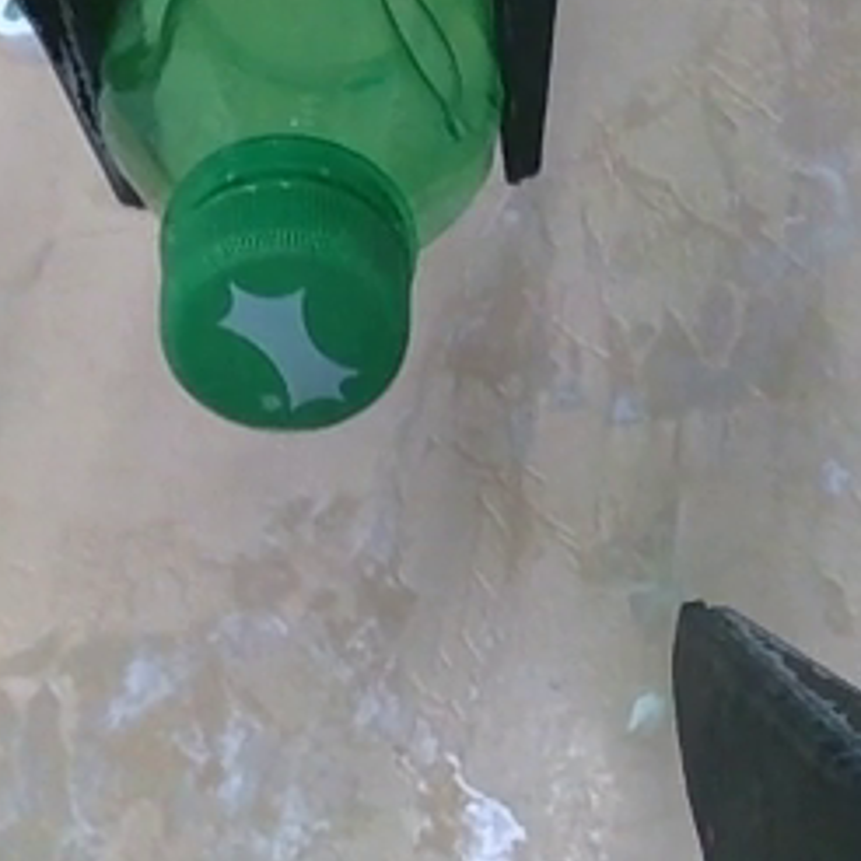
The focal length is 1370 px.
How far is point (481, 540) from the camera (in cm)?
34.5
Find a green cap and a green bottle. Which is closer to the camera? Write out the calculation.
Green cap: pixel (292, 246), depth ≈ 15.4 cm
Green bottle: pixel (306, 92), depth ≈ 17.7 cm
Depths: 15.4 < 17.7
Closer: green cap
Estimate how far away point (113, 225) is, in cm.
42.4
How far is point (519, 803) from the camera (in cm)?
31.6
